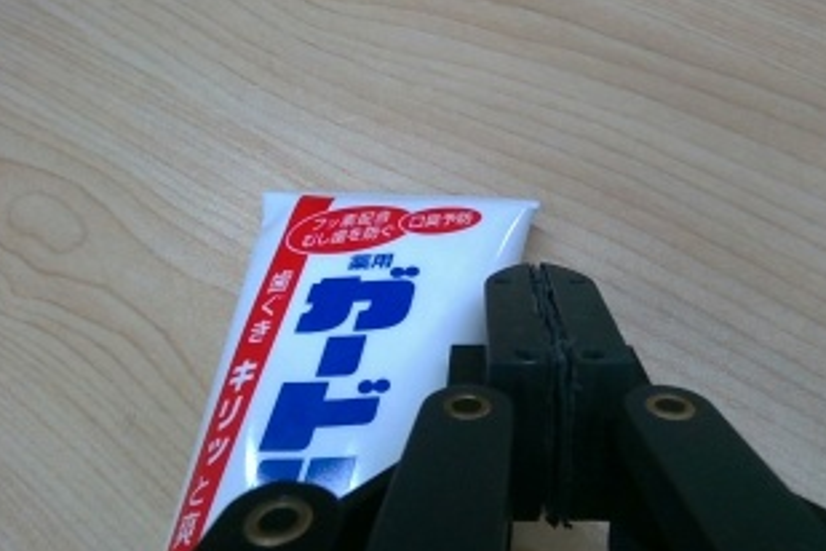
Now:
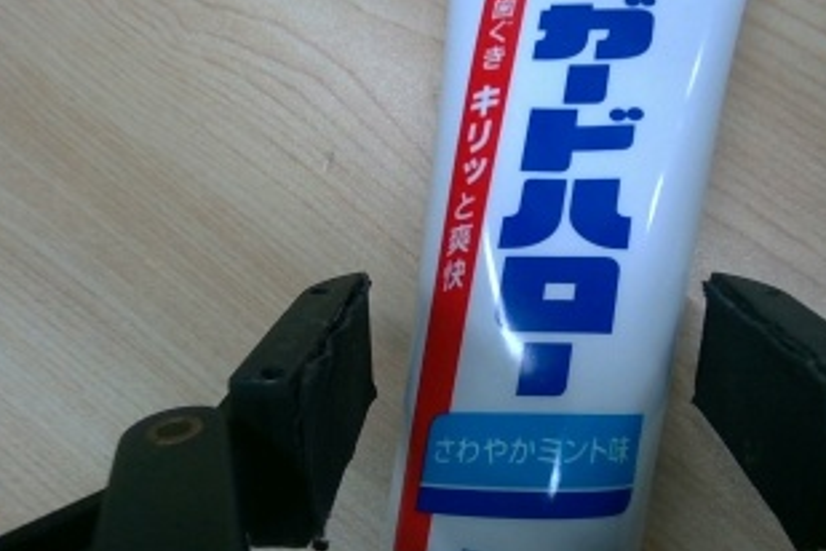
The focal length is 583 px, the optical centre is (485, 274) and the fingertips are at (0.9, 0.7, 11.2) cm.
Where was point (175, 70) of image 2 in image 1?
out of view
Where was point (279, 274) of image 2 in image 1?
out of view
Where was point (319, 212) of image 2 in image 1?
[109, 479]
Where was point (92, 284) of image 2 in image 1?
out of view
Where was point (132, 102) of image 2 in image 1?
out of view
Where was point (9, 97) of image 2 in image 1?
out of view
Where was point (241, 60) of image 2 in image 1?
[63, 323]
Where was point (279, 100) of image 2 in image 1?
[91, 362]
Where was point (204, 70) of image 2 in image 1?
[23, 334]
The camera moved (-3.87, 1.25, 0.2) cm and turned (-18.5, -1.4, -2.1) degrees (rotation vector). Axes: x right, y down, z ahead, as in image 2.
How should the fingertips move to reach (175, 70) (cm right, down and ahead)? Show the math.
Same point in image 1: out of view, so can't triangulate
Depth by eye: about 12.9 cm
Right of the camera = (x - centre x) * depth / focal length = (175 - 485) * 12.9 / 583 = -6.9 cm
Down from the camera = (y - centre y) * depth / focal length = (70 - 274) * 12.9 / 583 = -4.5 cm
Offset = (right, down, depth) - fingertips = (-6.9, -4.5, 12.9) - (0.9, 0.7, 11.2) = (-7.8, -5.2, 1.7) cm
Between the fingers? no
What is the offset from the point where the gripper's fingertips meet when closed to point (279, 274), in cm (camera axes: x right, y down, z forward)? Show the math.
Same point in image 1: out of view, so can't triangulate
Depth by eye: about 12.3 cm
Right of the camera = (x - centre x) * depth / focal length = (279 - 485) * 12.3 / 583 = -4.3 cm
Down from the camera = (y - centre y) * depth / focal length = (274 - 274) * 12.3 / 583 = 0.0 cm
Offset = (right, down, depth) - fingertips = (-4.3, 0.0, 12.3) - (0.9, 0.7, 11.2) = (-5.2, -0.7, 1.1) cm
Between the fingers? no
